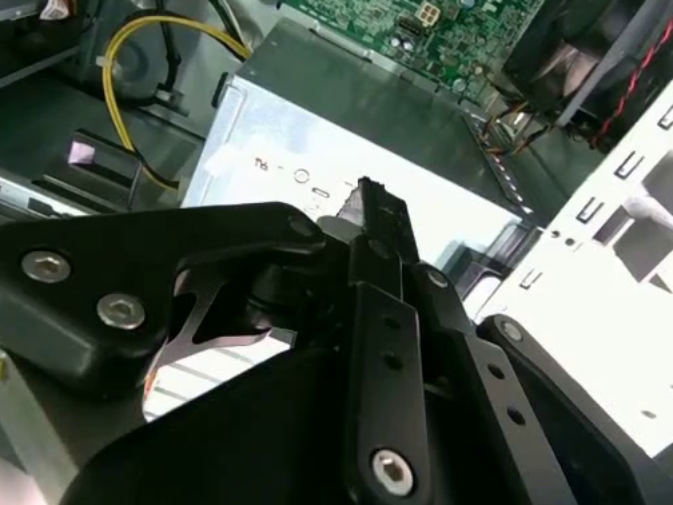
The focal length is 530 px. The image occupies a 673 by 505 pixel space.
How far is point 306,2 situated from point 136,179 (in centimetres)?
16.3

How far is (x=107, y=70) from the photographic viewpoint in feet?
0.897

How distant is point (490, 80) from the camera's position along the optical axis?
32.4cm

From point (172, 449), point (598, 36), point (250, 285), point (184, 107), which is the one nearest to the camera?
point (172, 449)

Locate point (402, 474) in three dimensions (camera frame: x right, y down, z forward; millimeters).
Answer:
(8, 28, 66)

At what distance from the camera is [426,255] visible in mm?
237

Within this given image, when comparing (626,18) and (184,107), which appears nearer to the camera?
(626,18)

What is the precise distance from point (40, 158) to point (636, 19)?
268 millimetres

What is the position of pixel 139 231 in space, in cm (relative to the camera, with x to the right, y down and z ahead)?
(-3.5, -0.4, 9.3)

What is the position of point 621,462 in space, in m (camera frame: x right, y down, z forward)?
(0.049, 0.036, 0.091)

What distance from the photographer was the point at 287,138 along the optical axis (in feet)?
0.693

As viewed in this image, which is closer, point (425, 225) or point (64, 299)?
point (64, 299)

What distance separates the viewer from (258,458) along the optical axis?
6.8cm

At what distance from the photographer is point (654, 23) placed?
7.10 inches

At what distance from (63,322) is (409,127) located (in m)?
0.210

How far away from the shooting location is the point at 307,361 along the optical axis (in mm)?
88

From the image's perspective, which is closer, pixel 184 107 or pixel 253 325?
pixel 253 325

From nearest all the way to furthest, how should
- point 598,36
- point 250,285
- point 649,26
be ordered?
point 250,285 < point 649,26 < point 598,36

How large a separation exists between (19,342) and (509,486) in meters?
0.070

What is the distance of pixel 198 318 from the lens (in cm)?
10.4

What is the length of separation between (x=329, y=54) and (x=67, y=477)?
0.278 m

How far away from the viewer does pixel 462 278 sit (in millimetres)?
232
